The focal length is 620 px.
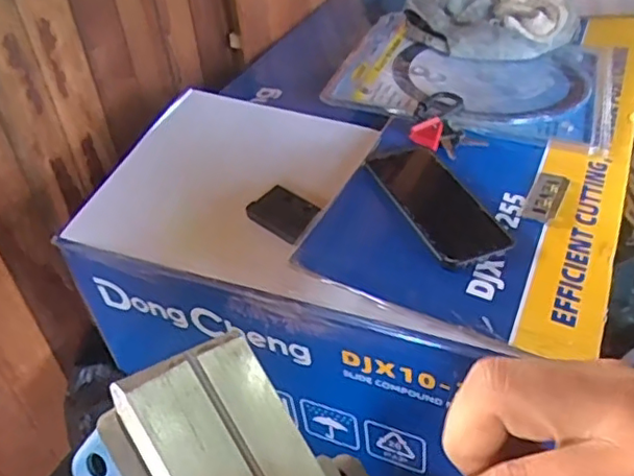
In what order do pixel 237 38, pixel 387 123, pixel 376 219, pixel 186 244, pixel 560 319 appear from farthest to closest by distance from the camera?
pixel 237 38
pixel 387 123
pixel 186 244
pixel 376 219
pixel 560 319

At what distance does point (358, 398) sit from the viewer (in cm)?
60.7

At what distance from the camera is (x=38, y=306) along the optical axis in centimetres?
79.7

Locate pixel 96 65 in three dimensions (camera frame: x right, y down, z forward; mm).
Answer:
(-270, -211, 774)

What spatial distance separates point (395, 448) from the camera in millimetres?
637

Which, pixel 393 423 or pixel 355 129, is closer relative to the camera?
pixel 393 423

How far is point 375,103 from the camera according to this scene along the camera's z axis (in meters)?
0.737

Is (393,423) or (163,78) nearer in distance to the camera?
(393,423)

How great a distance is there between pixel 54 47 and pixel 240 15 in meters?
0.305

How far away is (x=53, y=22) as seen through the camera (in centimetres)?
69.7

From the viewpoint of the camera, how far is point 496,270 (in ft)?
1.754

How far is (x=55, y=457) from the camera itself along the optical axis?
0.883m

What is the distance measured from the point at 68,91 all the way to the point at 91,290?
24.2 cm

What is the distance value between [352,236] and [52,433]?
0.587 m

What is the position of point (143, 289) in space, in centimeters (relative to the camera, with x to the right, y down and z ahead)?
(-17.7, 5.3, 64.6)

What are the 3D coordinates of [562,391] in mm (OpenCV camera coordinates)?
(80, 50, 199)

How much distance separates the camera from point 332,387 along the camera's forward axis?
24.11 inches

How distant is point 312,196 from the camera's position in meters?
0.655

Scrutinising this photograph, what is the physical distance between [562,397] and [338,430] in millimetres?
499

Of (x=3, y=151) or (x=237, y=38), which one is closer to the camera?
(x=3, y=151)

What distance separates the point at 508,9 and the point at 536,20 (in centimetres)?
5.8

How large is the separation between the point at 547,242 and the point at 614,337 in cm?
56.3

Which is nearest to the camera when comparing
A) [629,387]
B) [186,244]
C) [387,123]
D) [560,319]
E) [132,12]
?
[629,387]
